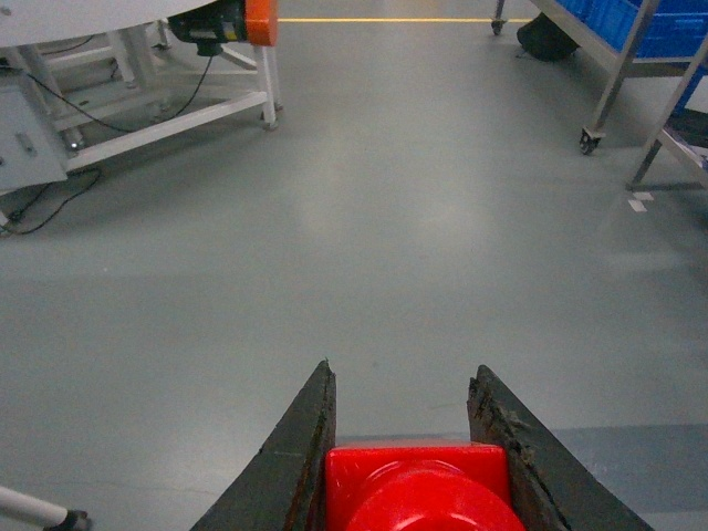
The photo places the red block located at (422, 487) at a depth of 2.6 inches.
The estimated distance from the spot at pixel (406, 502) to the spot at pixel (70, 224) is 72.8 inches.
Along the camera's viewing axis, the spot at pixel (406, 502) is 2.6 inches out.
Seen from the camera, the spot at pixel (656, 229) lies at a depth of 62.1 inches.
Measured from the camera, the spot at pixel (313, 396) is 3.1 inches away.
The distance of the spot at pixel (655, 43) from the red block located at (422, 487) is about 82.8 inches.
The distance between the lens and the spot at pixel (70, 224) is 62.0 inches.
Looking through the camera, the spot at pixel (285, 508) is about 2.4 inches away.
